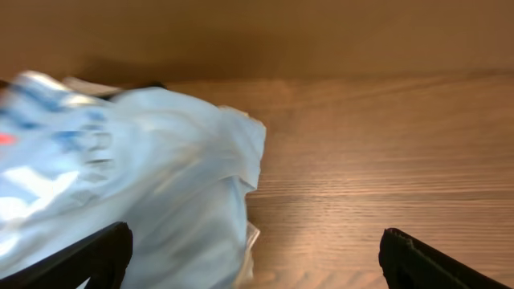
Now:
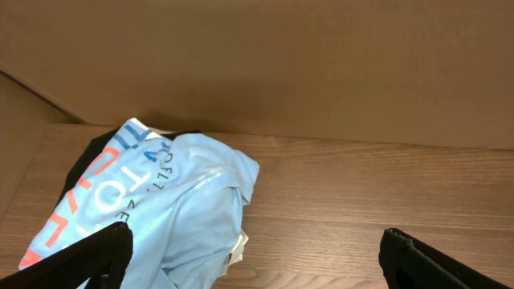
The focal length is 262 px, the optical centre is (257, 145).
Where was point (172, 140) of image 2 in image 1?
[112, 104]
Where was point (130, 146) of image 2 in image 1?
[33, 125]
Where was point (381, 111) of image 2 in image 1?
[469, 18]
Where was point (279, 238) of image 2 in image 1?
[302, 225]
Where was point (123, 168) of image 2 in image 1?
[16, 170]
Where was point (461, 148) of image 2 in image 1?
out of view
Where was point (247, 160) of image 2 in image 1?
[246, 122]
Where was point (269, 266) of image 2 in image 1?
[292, 263]
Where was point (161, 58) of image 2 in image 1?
out of view
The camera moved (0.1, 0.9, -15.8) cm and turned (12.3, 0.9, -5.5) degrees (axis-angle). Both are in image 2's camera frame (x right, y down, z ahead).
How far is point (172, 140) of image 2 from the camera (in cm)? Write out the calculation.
In image 1: (112, 104)
Lens distortion: small
Corrected for the turn = (112, 104) rotated by (-12.3, -0.9, 5.5) degrees = (111, 147)
Shift in x = 111 − 172 = -61 px
Pixels from centre = 111 − 257 = -146 px
Depth = (focal length × move right − pixels from centre × move ahead) / shift = (262 × 0.1 − (-146) × (-15.8)) / (-61) = (26.2 − 2306.8) / (-61) = -2280.6 / (-61) = 37.4 cm
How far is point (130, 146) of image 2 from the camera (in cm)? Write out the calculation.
In image 1: (33, 125)
Lens distortion: small
Corrected for the turn = (33, 125) rotated by (-12.3, -0.9, 5.5) degrees = (27, 160)
Shift in x = 27 − 130 = -103 px
Pixels from centre = 27 − 257 = -230 px
Depth = (focal length × move right − pixels from centre × move ahead) / shift = (262 × 0.1 − (-230) × (-15.8)) / (-103) = (26.2 − 3634) / (-103) = -3607.8 / (-103) = 35.0 cm
